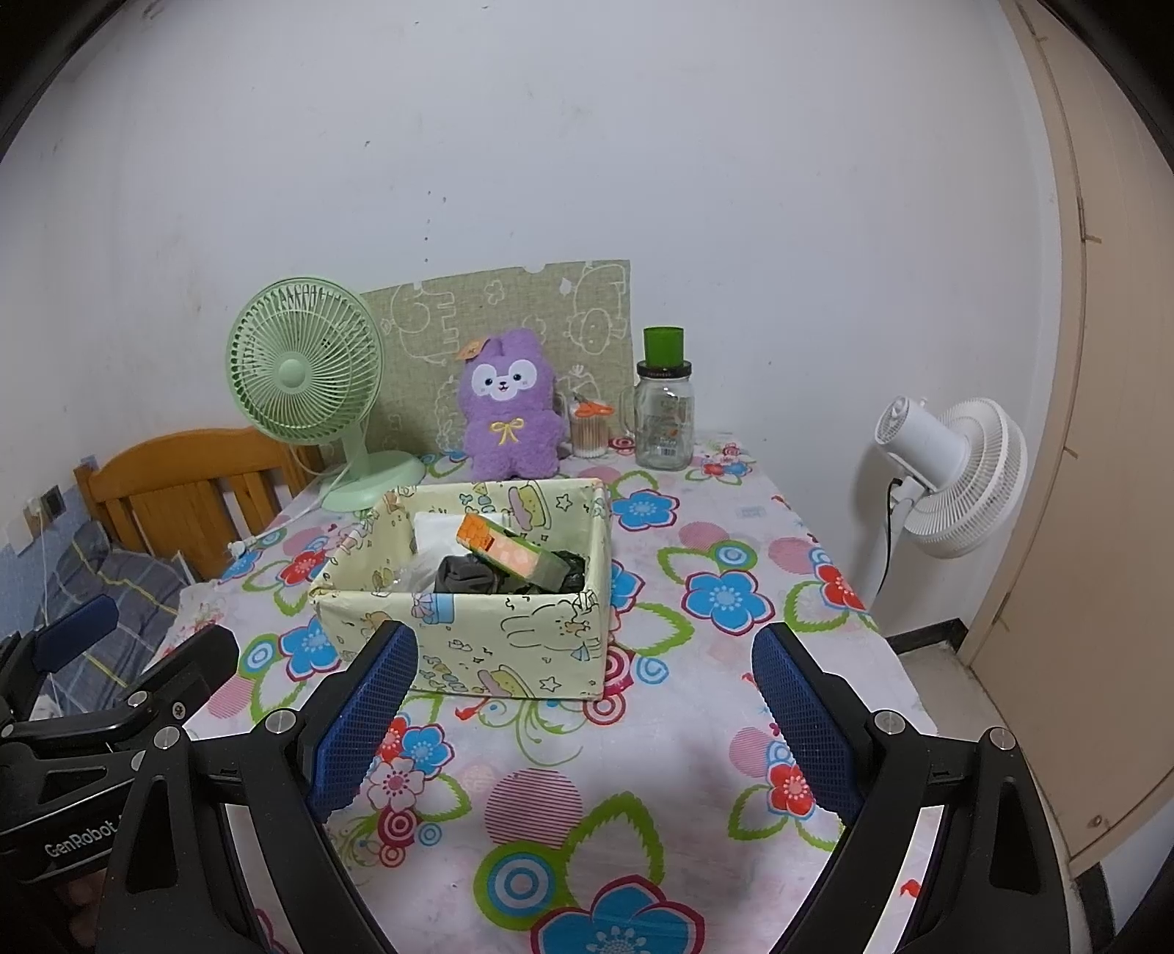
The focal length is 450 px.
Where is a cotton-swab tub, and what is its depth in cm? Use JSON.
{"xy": [591, 430], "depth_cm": 64.7}
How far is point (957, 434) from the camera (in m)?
0.555
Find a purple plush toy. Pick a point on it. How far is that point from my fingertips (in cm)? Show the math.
Where the fingertips would meet: at (587, 627), depth ≈ 12.9 cm
Purple plush toy: at (511, 415), depth ≈ 58.8 cm
Forward = object depth − fingertip depth = 58.8 − 12.9 = 45.9 cm
Right of the fingertips ≈ -9.7 cm
Down from the fingertips ≈ -15.2 cm
Straight-line distance = √(forward² + right² + down²) = √(45.9² + (-9.7)² + (-15.2)²) = 49.3 cm
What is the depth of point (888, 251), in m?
0.573
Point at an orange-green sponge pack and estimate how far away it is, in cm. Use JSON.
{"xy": [511, 555], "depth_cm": 30.4}
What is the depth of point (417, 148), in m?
0.496
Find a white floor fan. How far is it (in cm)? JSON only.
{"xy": [947, 470], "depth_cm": 55.1}
